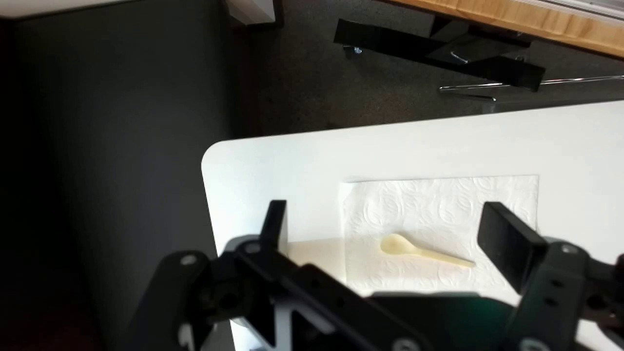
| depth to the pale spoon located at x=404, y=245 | 54.7 centimeters. |
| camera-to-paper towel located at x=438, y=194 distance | 52.6 centimeters. |
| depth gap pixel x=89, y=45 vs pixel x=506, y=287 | 30.7 centimeters. |
